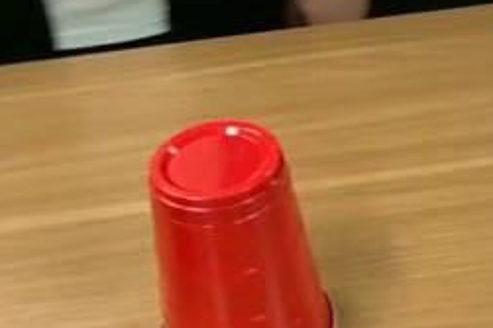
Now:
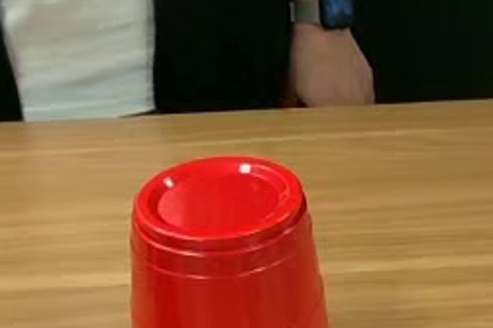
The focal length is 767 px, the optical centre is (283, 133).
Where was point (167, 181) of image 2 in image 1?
[173, 149]
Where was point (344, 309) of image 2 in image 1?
[325, 220]
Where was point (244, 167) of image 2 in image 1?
[233, 130]
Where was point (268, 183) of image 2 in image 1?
[253, 144]
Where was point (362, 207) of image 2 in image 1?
[334, 125]
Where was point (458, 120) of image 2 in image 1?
[417, 33]
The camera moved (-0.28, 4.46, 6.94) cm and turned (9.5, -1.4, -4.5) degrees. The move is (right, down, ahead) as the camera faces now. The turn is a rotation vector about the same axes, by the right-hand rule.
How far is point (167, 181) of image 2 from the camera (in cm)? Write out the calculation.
Same point in image 1: (173, 149)
Lens distortion: small
Without the rotation = (173, 149) rotated by (-9.5, 1.4, 4.5) degrees = (184, 269)
Shift in y = 269 − 181 = 88 px
Pixels from centre = 269 − 133 = 136 px
Depth = (focal length × move down − pixels from centre × move ahead) / shift = (767 × 4.46 − 136 × 6.94) / 88 = (3420.82 − 943.84) / 88 = 2476.98 / 88 = 28.1 cm
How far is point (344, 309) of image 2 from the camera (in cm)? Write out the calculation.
Same point in image 1: (325, 220)
Lens distortion: small
Without the rotation = (325, 220) rotated by (-9.5, 1.4, 4.5) degrees = (333, 357)
Shift in y = 357 − 309 = 48 px
Pixels from centre = 357 − 133 = 224 px
Depth = (focal length × move down − pixels from centre × move ahead) / shift = (767 × 4.46 − 224 × 6.94) / 48 = (3420.82 − 1554.56) / 48 = 1866.26 / 48 = 38.9 cm
